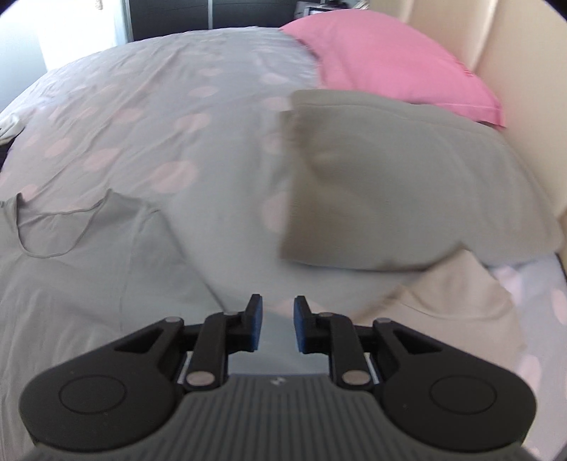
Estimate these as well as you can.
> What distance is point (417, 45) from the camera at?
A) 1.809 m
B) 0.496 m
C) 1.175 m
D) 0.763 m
B)
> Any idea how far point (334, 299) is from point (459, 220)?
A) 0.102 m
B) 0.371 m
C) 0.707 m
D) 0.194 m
D)
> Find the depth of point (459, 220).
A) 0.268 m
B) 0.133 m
A)
